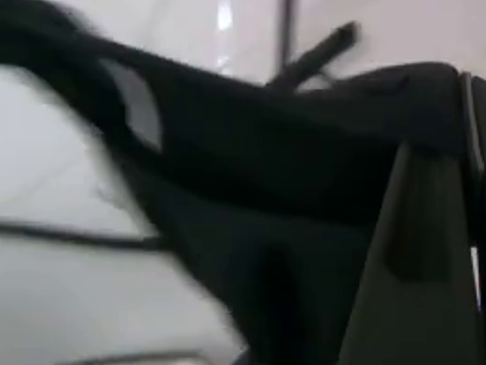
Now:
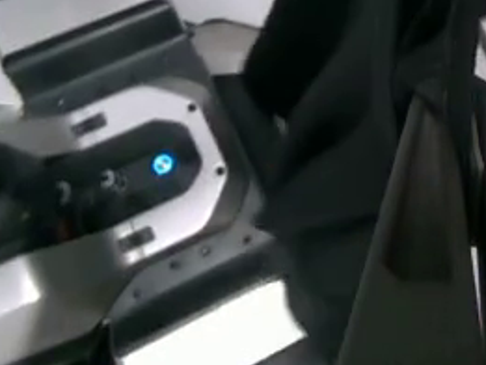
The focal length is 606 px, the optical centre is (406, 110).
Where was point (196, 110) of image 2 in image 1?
out of view
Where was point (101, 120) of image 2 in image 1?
out of view
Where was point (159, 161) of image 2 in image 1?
out of view
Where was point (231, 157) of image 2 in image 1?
out of view
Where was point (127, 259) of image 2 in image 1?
out of view
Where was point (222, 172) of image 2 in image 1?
out of view
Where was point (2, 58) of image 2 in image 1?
out of view
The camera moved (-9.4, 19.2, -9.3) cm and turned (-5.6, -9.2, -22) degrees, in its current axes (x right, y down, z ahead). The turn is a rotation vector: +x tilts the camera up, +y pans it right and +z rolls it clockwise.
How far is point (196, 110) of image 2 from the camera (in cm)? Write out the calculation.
In image 1: out of view, so can't triangulate
Depth: about 51.9 cm
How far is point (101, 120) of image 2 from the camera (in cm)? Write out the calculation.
In image 1: out of view, so can't triangulate
Depth: about 50.3 cm
